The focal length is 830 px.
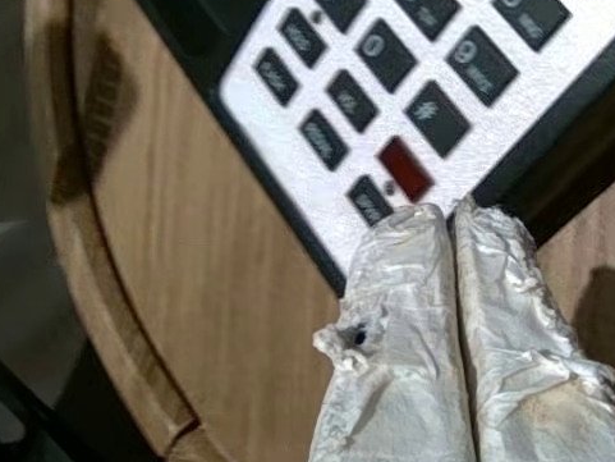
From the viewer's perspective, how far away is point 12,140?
0.52 m

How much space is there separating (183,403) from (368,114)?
0.12 m

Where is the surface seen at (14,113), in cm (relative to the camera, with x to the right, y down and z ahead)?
(-17.4, -7.0, 51.6)

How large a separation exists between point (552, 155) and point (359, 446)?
10.4 centimetres

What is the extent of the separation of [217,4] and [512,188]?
0.10 meters

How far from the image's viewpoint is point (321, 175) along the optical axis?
8.07 inches

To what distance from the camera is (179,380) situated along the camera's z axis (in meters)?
0.27

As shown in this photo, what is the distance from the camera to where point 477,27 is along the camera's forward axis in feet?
0.57

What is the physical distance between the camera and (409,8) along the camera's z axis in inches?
7.31

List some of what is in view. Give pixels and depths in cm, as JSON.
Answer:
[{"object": "red key", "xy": [405, 169], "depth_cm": 18.9}]

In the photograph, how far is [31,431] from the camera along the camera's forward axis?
481mm

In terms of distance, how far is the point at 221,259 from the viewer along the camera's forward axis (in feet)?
0.84

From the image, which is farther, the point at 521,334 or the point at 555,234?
the point at 555,234

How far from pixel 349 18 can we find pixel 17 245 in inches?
15.90

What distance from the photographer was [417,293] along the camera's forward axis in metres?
0.10

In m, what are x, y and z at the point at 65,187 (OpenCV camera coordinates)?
(-0.086, -0.015, 0.305)

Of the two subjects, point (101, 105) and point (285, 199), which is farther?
point (101, 105)

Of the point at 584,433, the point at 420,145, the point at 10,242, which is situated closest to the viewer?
the point at 584,433
